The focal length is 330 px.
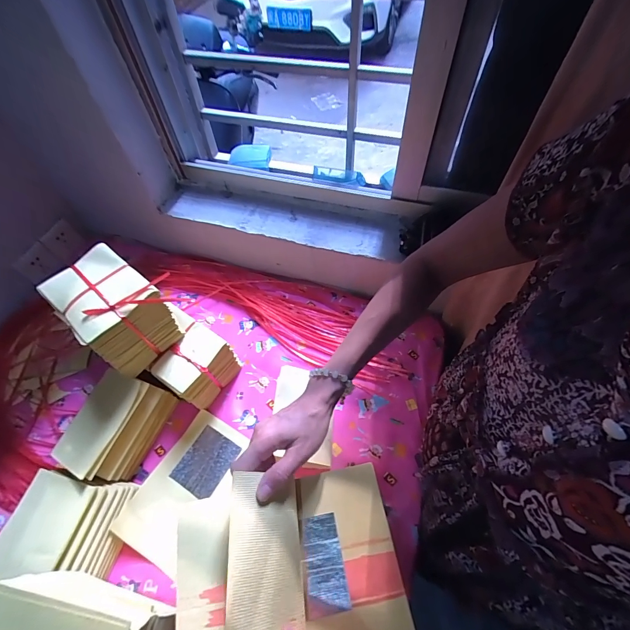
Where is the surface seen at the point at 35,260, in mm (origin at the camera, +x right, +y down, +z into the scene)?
(-697, -135, 821)

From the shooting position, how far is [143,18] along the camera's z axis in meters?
0.64

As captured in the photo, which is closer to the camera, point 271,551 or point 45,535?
point 271,551

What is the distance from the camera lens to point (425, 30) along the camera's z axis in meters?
0.43

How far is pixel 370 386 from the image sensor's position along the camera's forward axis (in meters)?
0.66

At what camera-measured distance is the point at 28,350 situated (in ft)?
2.39

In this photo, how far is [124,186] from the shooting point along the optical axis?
766 millimetres

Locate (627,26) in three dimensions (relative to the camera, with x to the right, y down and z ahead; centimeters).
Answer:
(25.7, -23.8, 27.1)

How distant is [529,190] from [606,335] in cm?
14.2

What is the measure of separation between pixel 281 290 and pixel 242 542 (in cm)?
56.5

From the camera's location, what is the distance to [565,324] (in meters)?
0.23

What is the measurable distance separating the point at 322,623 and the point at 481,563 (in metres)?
0.20

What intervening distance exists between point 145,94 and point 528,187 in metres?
0.75

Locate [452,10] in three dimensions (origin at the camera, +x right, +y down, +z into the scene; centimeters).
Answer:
(17.0, -37.7, 40.8)

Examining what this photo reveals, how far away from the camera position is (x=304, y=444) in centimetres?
35.0

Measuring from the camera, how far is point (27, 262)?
808mm

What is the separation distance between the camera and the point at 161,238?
875 millimetres

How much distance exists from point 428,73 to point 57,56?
1.969 feet

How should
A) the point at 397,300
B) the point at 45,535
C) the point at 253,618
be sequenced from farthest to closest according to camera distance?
the point at 45,535 > the point at 397,300 > the point at 253,618

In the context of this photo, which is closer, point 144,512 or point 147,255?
point 144,512

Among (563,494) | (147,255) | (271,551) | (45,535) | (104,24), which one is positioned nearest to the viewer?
(563,494)

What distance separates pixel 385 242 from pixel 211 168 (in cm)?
45.0

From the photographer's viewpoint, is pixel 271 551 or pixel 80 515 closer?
pixel 271 551
